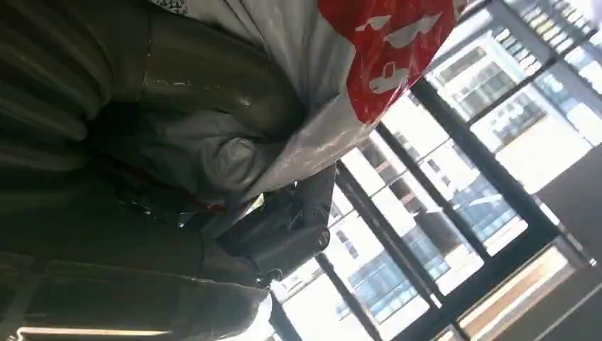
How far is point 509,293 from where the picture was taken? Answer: 2.28 metres
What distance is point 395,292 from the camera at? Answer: 2.47 metres
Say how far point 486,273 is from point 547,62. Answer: 1.98 metres
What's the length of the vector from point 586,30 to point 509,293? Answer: 2.44 metres
